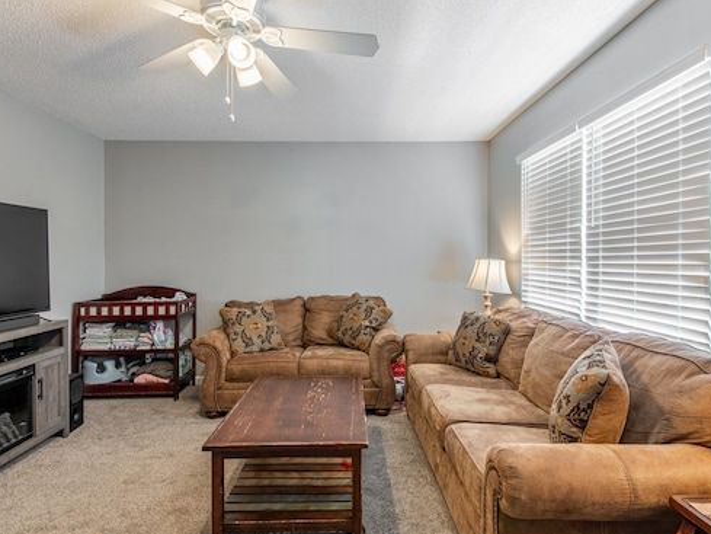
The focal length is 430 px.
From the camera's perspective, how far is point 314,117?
146 inches

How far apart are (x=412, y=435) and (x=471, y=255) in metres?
2.12

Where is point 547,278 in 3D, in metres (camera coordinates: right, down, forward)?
(1.46, 0.09, 3.29)

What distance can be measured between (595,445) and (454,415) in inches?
32.9

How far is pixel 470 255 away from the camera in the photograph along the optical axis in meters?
4.54

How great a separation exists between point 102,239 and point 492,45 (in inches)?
159

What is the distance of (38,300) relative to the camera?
121 inches

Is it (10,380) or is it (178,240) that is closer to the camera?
(10,380)

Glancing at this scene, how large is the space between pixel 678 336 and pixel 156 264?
4.35 m

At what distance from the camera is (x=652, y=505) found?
4.30 ft

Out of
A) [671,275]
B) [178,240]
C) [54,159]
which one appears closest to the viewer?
[671,275]

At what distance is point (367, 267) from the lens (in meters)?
4.51

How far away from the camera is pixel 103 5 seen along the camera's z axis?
2.10 m

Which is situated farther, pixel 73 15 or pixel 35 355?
pixel 35 355

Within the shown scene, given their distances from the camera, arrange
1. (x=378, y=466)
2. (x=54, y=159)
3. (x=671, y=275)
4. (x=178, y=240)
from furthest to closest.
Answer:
(x=178, y=240) → (x=54, y=159) → (x=378, y=466) → (x=671, y=275)

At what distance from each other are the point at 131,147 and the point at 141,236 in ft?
3.01

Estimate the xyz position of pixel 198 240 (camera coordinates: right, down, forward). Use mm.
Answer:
(-1623, -272, 4500)

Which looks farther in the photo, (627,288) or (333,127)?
(333,127)

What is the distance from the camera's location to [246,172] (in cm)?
449

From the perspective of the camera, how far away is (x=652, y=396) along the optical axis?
1667 millimetres

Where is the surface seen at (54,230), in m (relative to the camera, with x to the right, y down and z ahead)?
(-2.55, -0.31, 3.69)

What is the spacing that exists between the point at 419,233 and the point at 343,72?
2077 millimetres

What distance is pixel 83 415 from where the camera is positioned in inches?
135
